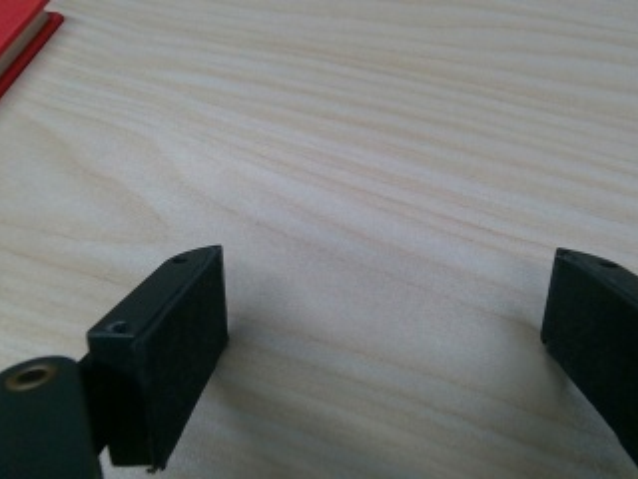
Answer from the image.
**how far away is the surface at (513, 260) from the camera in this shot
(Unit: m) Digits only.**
0.110

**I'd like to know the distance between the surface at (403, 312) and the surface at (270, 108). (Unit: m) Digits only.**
0.079

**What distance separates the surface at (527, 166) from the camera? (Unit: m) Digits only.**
0.125

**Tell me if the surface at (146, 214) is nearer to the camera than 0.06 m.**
no

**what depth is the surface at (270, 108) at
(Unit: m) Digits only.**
0.141

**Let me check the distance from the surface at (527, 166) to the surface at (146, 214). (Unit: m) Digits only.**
0.111

